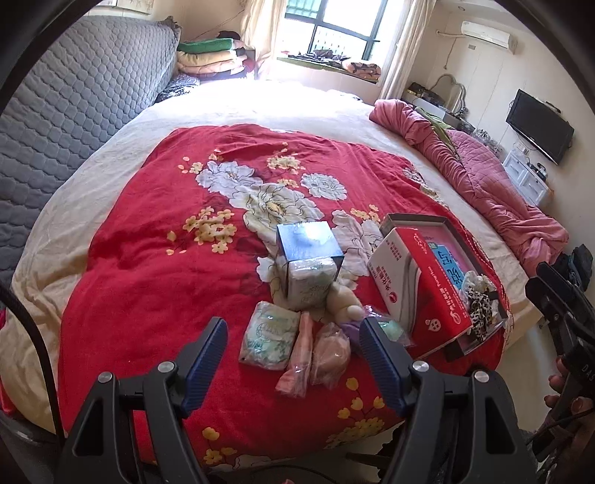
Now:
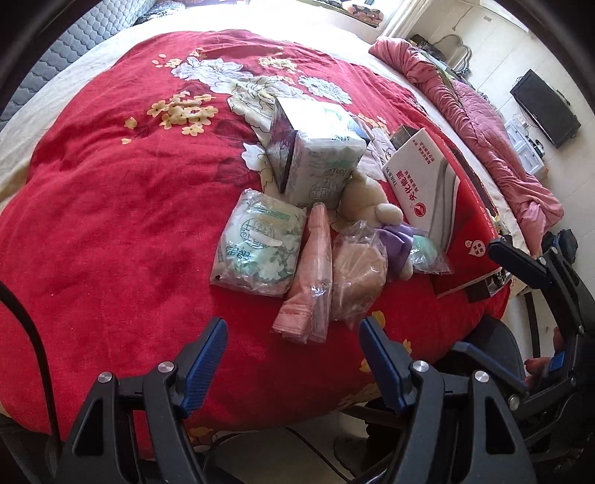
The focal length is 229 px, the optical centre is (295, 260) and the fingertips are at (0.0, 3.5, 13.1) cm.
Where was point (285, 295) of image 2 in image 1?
[284, 369]
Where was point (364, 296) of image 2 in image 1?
[330, 371]
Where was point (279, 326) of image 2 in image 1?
[278, 387]
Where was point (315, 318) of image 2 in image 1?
[298, 384]
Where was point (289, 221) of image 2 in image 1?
[287, 323]
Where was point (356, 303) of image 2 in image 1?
[326, 374]
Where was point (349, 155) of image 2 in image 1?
[324, 277]
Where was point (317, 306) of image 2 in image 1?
[298, 377]
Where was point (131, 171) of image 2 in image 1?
[179, 283]
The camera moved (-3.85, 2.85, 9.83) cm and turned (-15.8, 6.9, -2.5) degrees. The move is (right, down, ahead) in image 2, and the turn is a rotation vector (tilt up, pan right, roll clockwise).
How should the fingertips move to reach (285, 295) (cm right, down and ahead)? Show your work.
In image 1: (284, 369)
Lens distortion: small
With the camera's turn undone = (284, 369) rotated by (15.8, -6.9, 2.5) degrees = (255, 299)
Disparity in x = 255 − 285 = -30 px
Pixels from centre = 255 − 295 = -40 px
Depth = (focal length × move right − pixels from centre × move ahead) / disparity = (229 × (-3.85) − (-40) × 9.83) / (-30) = (-881.65 − (-393.2)) / (-30) = -488.45 / (-30) = 16.3 cm
Right of the camera = (x − centre x) × depth / focal length = (285 − 295) × 16.3 / 229 = -0.7 cm
Down from the camera = (y − centre y) × depth / focal length = (295 − 260) × 16.3 / 229 = 2.5 cm
From the fingertips = (right, down, depth) − fingertips = (-0.7, 2.5, 16.3) − (0.0, 3.5, 13.1) = (-0.7, -1.0, 3.2) cm
Between the fingers? no
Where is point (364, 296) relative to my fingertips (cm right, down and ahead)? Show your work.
In image 1: (330, 371)
Lens distortion: small
With the camera's turn undone = (330, 371) rotated by (15.8, -6.9, 2.5) degrees = (297, 301)
Disparity in x = 297 − 364 = -67 px
Pixels from centre = 297 − 295 = 2 px
Depth = (focal length × move right − pixels from centre × move ahead) / disparity = (229 × (-3.85) − 2 × 9.83) / (-67) = (-881.65 − 19.66) / (-67) = -901.31 / (-67) = 13.5 cm
Right of the camera ≈ 4.2 cm
Down from the camera ≈ 2.2 cm
From the fingertips = (right, down, depth) − fingertips = (4.2, 2.2, 13.5) − (0.0, 3.5, 13.1) = (4.2, -1.3, 0.4) cm
Between the fingers? maybe
